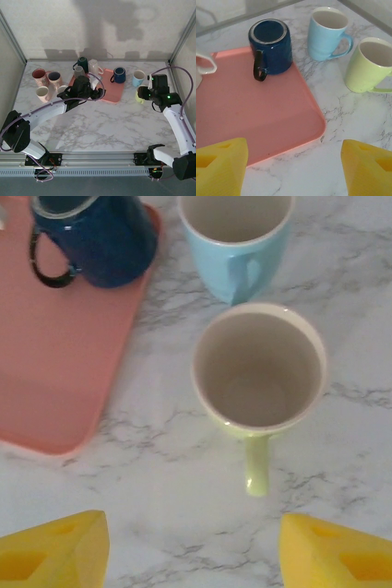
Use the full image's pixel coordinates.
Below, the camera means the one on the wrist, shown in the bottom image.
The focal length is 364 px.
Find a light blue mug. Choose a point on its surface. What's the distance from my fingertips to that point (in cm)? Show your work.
Where the fingertips would meet: pixel (193, 530), depth ≈ 9.3 cm
Light blue mug: pixel (236, 221), depth ≈ 29.8 cm
Forward = object depth − fingertip depth = 29.8 − 9.3 = 20.5 cm
Right of the fingertips ≈ 3.6 cm
Down from the fingertips ≈ -17.5 cm
Distance = √(forward² + right² + down²) = √(20.5² + 3.6² + (-17.5)²) = 27.2 cm
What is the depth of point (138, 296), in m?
0.35
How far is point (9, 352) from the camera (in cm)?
35.8
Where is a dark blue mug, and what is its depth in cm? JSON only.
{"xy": [95, 225], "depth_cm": 28.5}
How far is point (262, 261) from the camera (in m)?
0.26
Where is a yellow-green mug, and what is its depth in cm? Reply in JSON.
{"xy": [259, 368], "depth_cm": 31.1}
